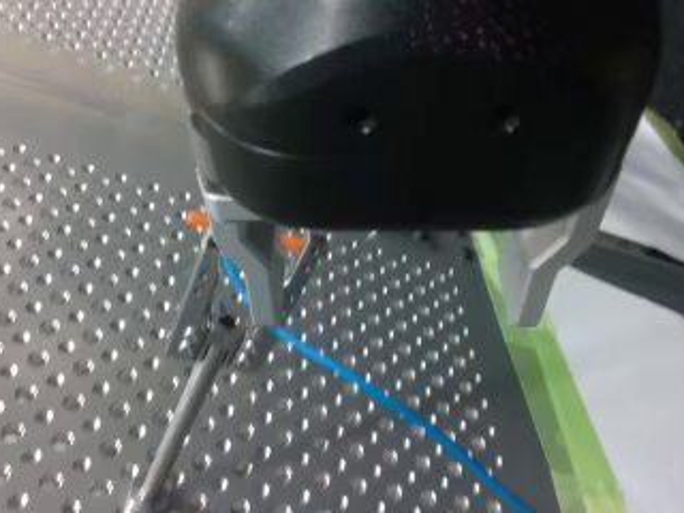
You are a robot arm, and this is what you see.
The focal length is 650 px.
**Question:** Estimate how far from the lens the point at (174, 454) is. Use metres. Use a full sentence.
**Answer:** The range from the camera to the point at (174, 454) is 0.251 m.

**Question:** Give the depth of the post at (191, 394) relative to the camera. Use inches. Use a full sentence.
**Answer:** The z-distance from the camera to the post at (191, 394) is 8.8 in.

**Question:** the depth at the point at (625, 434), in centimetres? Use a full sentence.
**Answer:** In this image, the depth of the point at (625, 434) is roughly 43.6 cm.

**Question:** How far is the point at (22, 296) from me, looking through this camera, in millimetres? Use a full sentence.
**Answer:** Along the camera's viewing axis, the point at (22, 296) is 324 mm out.

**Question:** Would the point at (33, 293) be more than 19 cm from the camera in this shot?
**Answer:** Yes

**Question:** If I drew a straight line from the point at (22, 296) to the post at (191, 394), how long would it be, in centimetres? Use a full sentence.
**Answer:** The post at (191, 394) lies at a distance from the point at (22, 296) of about 14.8 cm.

